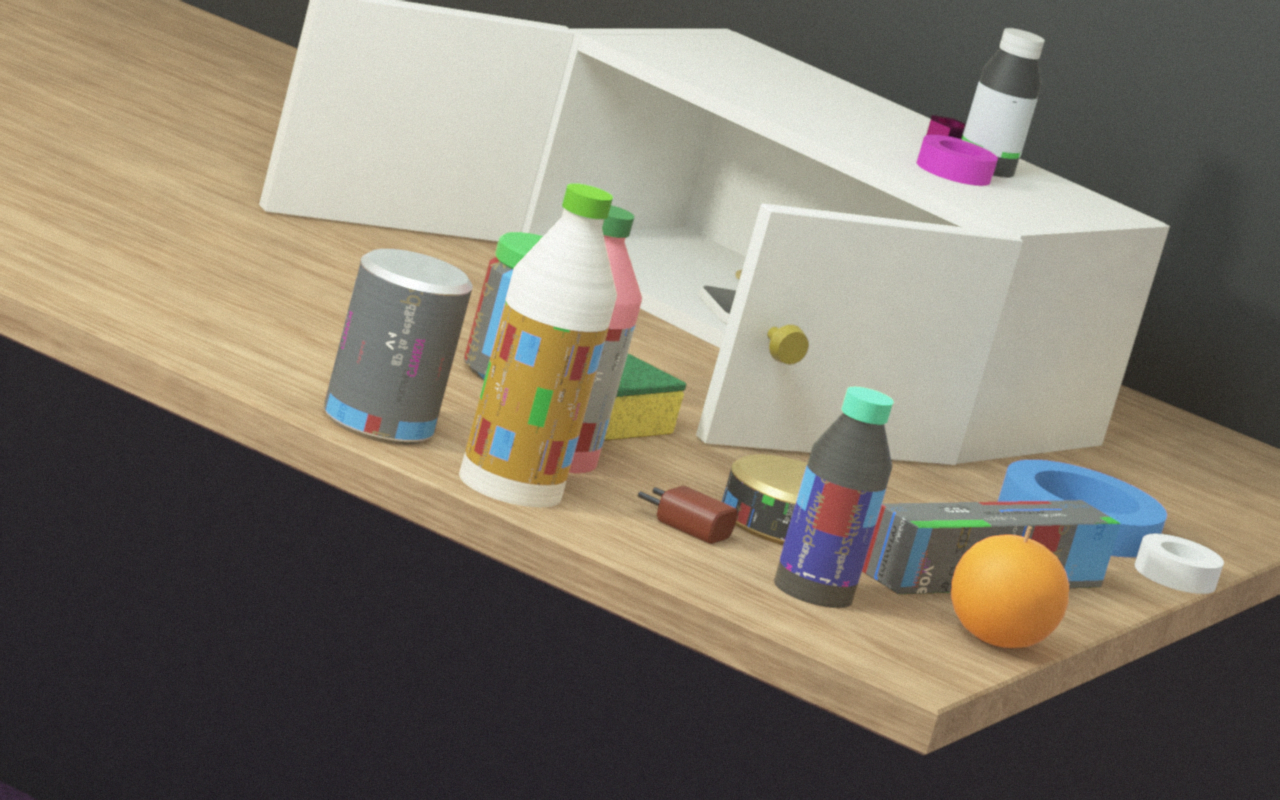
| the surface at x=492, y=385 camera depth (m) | 2.92 |
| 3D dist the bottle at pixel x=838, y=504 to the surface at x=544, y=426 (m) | 0.19 |
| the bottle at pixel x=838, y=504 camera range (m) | 2.87 |
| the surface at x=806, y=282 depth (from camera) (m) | 3.13 |
